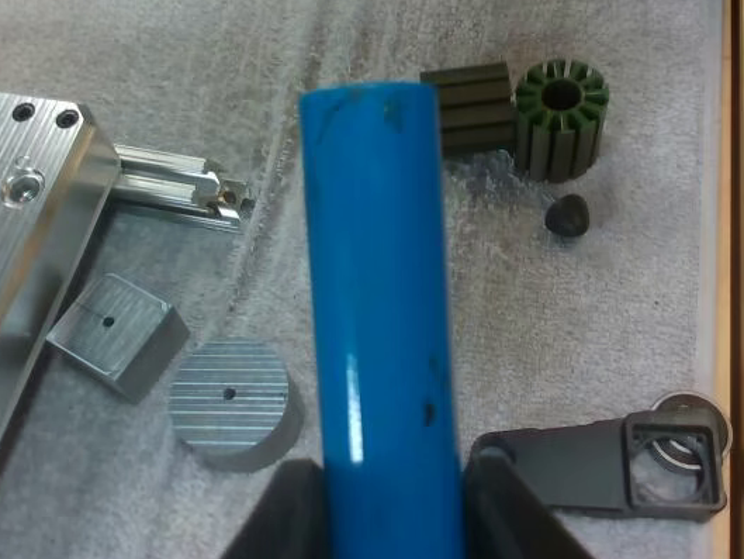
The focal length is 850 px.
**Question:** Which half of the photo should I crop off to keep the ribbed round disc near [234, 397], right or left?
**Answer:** right

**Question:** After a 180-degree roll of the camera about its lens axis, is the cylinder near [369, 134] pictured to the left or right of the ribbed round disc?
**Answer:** left

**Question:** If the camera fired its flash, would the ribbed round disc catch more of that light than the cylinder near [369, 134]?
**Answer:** no

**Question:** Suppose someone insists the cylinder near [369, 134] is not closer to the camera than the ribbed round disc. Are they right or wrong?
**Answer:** wrong

